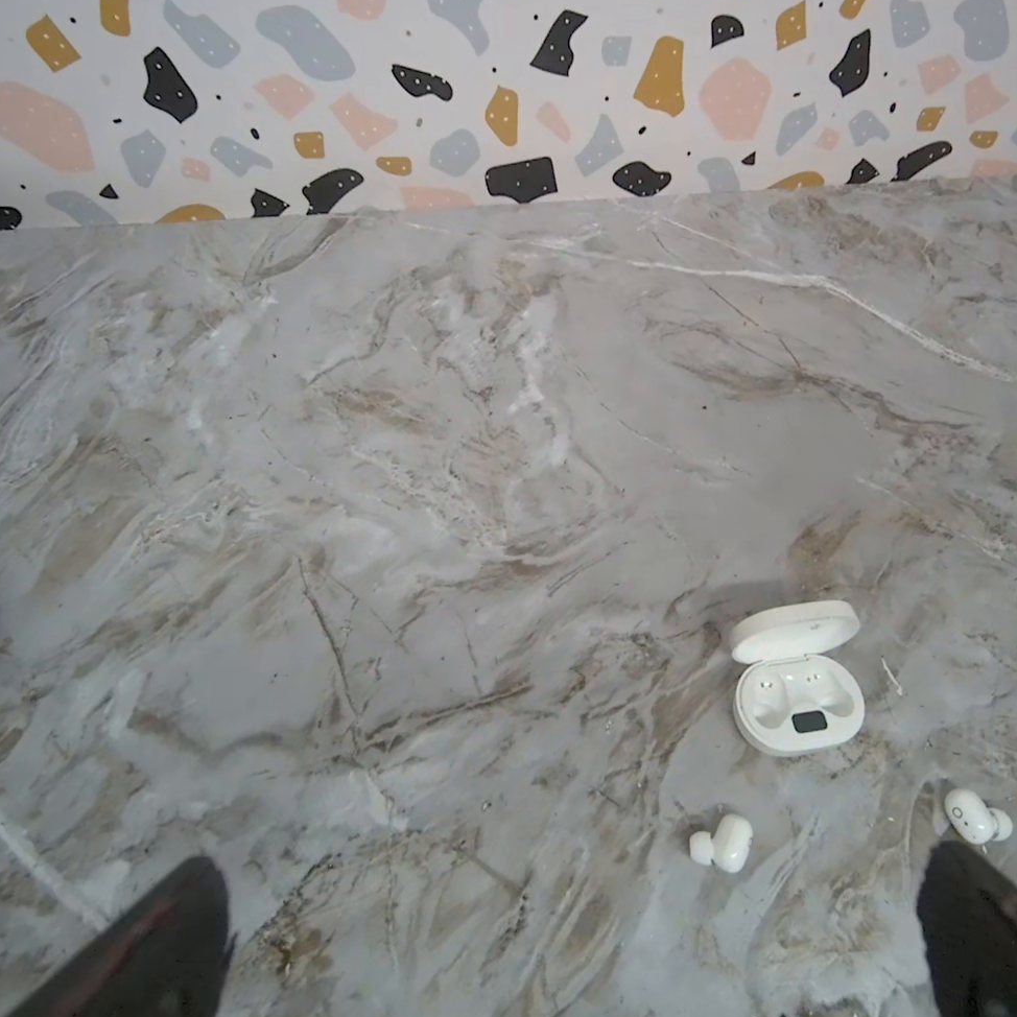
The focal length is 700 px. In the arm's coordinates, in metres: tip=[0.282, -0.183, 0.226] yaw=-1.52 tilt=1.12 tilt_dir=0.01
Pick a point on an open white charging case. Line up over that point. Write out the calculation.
Open white charging case: at (796, 689)
Spot straight below the gripper: (522, 1014)
Offset right in the image ~ 0.123 m
Offset up in the image ~ 0.113 m
Image right, in the arm's axes = (cos(yaw), sin(yaw)) = (cos(-1.52), sin(-1.52)) = (0.051, -0.999)
Image up, in the arm's axes = (-sin(yaw), cos(yaw)) = (0.999, 0.051)
Move = offset right * image right + offset up * image up = 0.123 * (0.051, -0.999) + 0.113 * (0.999, 0.051) = (0.119, -0.117) m
New position = tip + move = (0.282, -0.183) + (0.119, -0.117) = (0.401, -0.300) m
Distance to move = sqrt(0.119**2 + (-0.117)**2) = 0.167 m
Lined up before the move (within 0.02 m)? 0.167 >= 0.02, so no
